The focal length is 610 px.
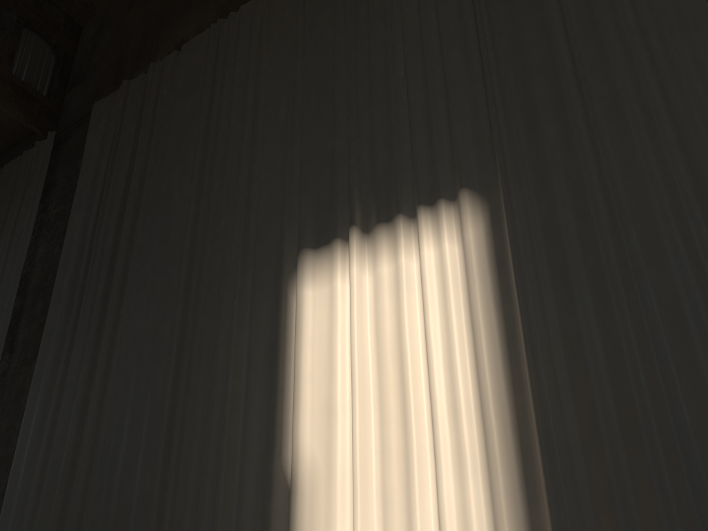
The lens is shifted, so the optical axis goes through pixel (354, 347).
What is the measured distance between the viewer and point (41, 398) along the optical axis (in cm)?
719

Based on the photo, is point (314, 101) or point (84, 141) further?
point (84, 141)

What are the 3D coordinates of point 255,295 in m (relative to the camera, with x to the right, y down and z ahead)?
(-0.93, -0.49, 5.75)

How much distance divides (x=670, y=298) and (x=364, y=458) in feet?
7.55

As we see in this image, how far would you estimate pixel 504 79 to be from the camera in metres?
5.05

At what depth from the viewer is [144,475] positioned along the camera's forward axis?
227 inches

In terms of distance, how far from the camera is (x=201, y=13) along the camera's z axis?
8.89 metres

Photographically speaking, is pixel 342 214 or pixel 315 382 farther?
pixel 342 214

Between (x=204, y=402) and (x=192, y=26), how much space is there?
6184mm

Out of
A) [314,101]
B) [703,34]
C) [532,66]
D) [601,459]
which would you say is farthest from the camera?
[314,101]

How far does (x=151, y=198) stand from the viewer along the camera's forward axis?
294 inches

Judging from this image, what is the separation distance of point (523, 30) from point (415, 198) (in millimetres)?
1657

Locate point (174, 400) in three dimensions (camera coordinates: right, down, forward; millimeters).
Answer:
(-1746, 516, 5914)

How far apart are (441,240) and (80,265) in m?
5.32

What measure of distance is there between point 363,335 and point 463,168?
159 cm

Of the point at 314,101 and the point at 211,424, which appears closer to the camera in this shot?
the point at 211,424

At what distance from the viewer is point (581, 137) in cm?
446

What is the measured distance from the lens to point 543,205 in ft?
14.6

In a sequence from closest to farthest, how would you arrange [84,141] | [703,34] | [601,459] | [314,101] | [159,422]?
1. [601,459]
2. [703,34]
3. [159,422]
4. [314,101]
5. [84,141]

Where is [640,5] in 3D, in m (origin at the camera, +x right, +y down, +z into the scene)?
(2.16, -2.58, 4.57)

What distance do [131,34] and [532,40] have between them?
7593 mm

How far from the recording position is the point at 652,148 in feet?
13.6

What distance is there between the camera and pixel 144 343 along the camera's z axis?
6.48 metres
